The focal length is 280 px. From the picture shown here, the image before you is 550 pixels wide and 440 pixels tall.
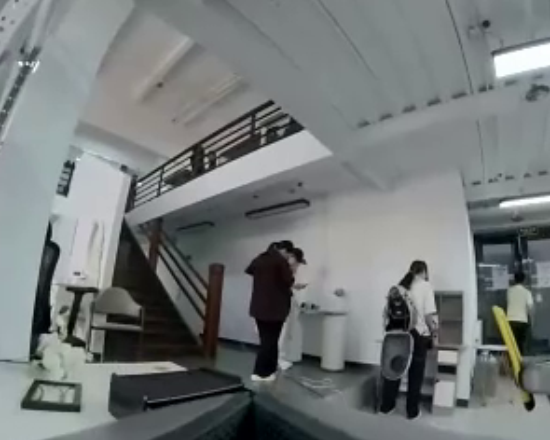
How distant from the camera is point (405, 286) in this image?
2.74 metres

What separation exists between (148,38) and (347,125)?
426.5 centimetres

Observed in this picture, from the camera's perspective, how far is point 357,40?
1940 millimetres

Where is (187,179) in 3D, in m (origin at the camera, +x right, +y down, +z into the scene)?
(-1.629, -0.775, 5.118)

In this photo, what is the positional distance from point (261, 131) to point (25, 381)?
13.896 ft

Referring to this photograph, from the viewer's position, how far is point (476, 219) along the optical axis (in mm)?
4577

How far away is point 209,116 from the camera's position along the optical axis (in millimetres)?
5945

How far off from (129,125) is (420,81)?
19.141 ft

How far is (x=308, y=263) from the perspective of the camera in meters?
4.09

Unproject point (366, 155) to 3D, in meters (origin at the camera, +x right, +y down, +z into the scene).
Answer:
(1.051, -0.753, 3.194)

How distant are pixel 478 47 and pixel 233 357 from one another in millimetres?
4349

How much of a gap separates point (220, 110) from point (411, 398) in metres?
5.86

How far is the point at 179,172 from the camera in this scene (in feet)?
17.49

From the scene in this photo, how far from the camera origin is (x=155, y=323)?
3571 mm

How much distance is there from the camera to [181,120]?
20.747 ft

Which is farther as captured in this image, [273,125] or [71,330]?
[273,125]

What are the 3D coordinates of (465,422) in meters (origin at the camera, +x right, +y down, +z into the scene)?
(1.898, 1.880, 2.031)

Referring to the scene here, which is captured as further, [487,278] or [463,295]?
[487,278]

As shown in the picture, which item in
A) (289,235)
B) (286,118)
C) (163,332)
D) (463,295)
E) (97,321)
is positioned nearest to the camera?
(97,321)

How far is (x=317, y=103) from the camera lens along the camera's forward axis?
247.7cm

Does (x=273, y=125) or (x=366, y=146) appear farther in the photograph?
(x=273, y=125)

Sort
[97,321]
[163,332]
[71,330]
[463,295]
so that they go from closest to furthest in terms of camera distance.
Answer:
1. [71,330]
2. [97,321]
3. [463,295]
4. [163,332]

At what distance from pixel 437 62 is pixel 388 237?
7.317ft
